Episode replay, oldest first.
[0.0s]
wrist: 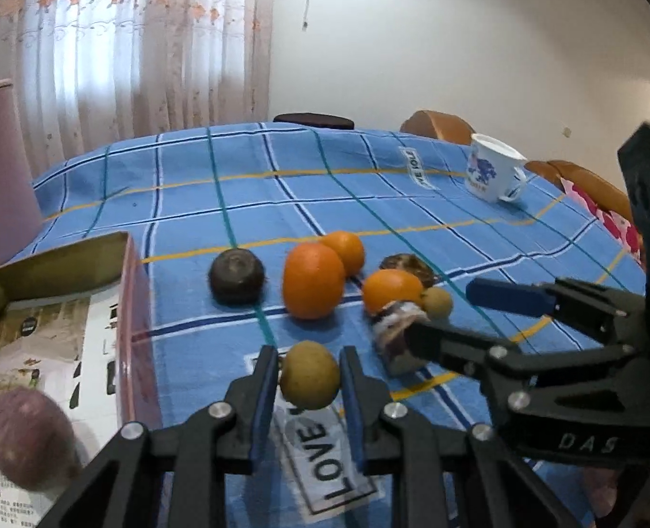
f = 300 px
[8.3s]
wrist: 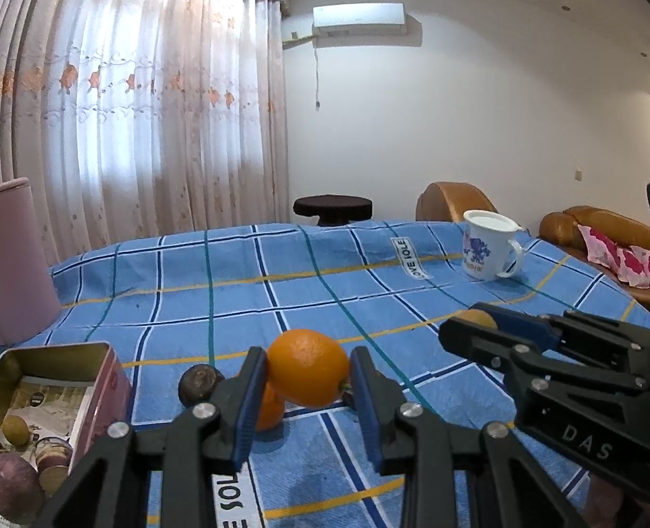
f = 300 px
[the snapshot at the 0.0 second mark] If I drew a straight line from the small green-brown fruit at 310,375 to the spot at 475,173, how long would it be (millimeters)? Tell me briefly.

I get 462 mm.

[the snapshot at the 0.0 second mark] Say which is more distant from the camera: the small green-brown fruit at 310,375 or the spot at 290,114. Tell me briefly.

That would be the spot at 290,114.

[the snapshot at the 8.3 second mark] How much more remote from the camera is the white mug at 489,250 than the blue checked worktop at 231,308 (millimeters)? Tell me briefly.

71 mm behind.

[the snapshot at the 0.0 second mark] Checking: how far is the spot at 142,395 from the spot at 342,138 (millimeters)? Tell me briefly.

About 413 mm, straight-line.

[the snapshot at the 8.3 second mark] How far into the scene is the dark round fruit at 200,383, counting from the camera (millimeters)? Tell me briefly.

Maybe 191 mm.

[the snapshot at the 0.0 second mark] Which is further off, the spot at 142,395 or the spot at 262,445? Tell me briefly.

The farther one is the spot at 142,395.

